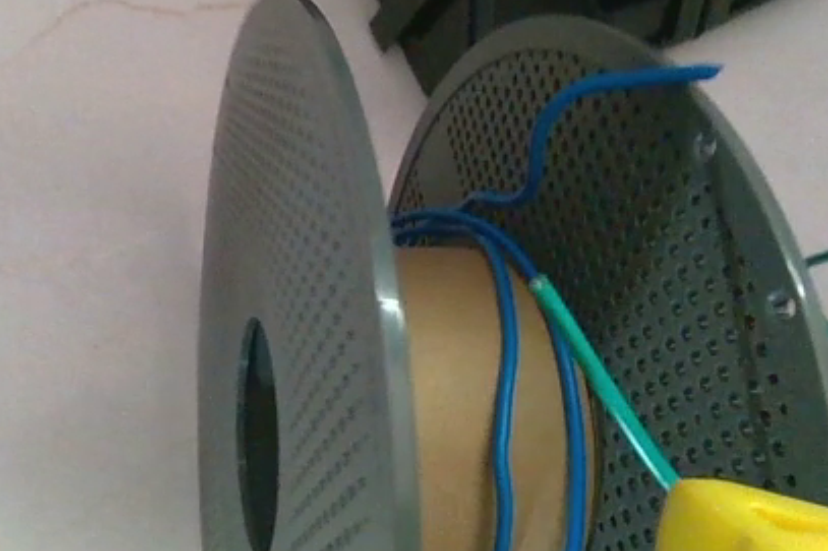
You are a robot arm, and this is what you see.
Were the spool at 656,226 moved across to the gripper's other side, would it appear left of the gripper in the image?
yes

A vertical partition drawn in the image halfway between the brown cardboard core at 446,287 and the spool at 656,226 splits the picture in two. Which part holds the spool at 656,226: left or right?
right

